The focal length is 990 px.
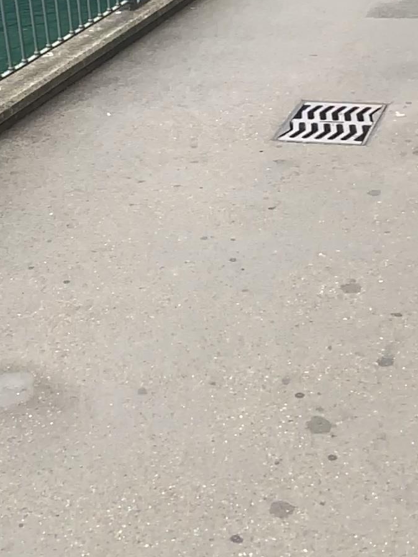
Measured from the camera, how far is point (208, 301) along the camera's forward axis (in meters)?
3.05

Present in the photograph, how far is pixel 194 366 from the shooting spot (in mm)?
2735

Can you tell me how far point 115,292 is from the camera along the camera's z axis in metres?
3.12

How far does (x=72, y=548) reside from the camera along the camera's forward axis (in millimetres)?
2154

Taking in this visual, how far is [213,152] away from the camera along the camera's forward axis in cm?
415

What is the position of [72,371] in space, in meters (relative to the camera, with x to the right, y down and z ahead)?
(-0.37, 0.25, 2.74)

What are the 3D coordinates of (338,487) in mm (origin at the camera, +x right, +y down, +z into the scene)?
(283, 456, 2288)

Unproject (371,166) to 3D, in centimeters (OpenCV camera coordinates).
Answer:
(63, -44, 392)

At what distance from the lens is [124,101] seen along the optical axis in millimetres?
4808

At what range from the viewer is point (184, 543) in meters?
2.16

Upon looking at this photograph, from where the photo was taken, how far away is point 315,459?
238 centimetres

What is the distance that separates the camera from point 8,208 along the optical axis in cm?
374
